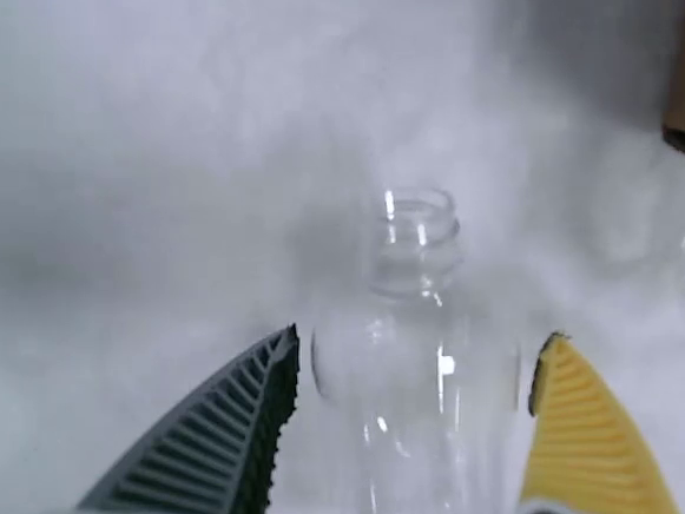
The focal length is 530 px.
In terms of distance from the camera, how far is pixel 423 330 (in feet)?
0.435

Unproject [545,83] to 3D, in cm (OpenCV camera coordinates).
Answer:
(4.2, -3.6, 11.2)

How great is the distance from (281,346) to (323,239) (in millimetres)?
26

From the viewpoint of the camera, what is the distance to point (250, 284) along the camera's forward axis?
0.129 m

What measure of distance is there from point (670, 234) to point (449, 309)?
5.4 centimetres

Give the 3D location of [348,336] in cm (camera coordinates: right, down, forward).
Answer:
(0.1, 2.0, 13.3)

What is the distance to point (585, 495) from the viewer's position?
0.082m

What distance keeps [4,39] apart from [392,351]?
0.107 m

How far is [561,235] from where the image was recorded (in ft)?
0.412

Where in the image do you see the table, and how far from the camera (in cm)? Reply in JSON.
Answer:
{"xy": [127, 143], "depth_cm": 11.5}

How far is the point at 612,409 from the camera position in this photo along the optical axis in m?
0.101

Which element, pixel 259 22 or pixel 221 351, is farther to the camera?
pixel 221 351

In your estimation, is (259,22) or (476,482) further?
(476,482)

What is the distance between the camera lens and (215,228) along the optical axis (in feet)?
0.404

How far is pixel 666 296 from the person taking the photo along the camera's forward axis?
13.3 centimetres

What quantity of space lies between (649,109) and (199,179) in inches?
3.86

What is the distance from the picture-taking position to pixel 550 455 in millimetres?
90

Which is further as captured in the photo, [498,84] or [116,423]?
[116,423]
